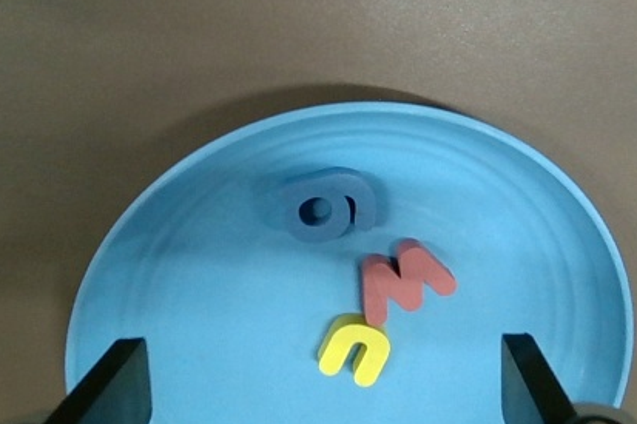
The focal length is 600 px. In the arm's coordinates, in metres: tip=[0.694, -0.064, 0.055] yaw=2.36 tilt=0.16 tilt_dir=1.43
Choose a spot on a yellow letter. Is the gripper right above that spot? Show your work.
Yellow letter: at (350, 330)
Where the gripper would land: (319, 255)
Offset right in the picture ≈ 0.010 m
Offset up in the picture ≈ -0.028 m
Picture right, in the arm's axes = (cos(yaw), sin(yaw)) = (cos(2.36), sin(2.36)) = (-0.710, 0.704)
Picture up, in the arm's axes = (-sin(yaw), cos(yaw)) = (-0.704, -0.710)
Move = offset right × picture right + offset up × picture up = 0.010 × (-0.710, 0.704) + (-0.028) × (-0.704, -0.710) = (0.013, 0.027) m
Target = tip + move = (0.694, -0.064) + (0.013, 0.027) = (0.707, -0.037) m
Length of the move = √(0.013² + 0.027²) = 0.030 m
Lined up (within 0.02 m)? 0.030 ≥ 0.02, so no
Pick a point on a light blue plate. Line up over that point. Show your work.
Light blue plate: at (199, 270)
Where the gripper would land: (319, 255)
Offset right in the picture ≈ -0.042 m
Offset up in the picture ≈ -0.003 m
Picture right, in the arm's axes = (cos(yaw), sin(yaw)) = (cos(2.36), sin(2.36)) = (-0.710, 0.704)
Picture up, in the arm's axes = (-sin(yaw), cos(yaw)) = (-0.704, -0.710)
Move = offset right × picture right + offset up × picture up = -0.042 × (-0.710, 0.704) + (-0.003) × (-0.704, -0.710) = (0.032, -0.027) m
Target = tip + move = (0.694, -0.064) + (0.032, -0.027) = (0.726, -0.091) m
Length of the move = √(0.032² + (-0.027)²) = 0.042 m
Lined up already (within 0.02 m)? 0.042 ≥ 0.02, so no
